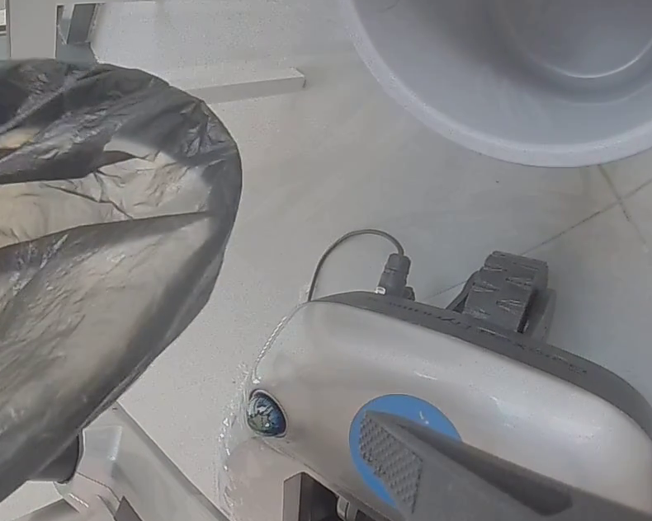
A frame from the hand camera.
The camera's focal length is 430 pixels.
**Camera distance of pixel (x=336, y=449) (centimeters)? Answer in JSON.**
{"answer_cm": 35.7}

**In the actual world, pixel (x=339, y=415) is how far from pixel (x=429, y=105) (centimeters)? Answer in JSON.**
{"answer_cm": 24.0}

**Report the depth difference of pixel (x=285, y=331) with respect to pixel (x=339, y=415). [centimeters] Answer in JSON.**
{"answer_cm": 6.2}

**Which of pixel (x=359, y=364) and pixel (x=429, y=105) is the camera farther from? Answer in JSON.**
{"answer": "pixel (x=359, y=364)"}

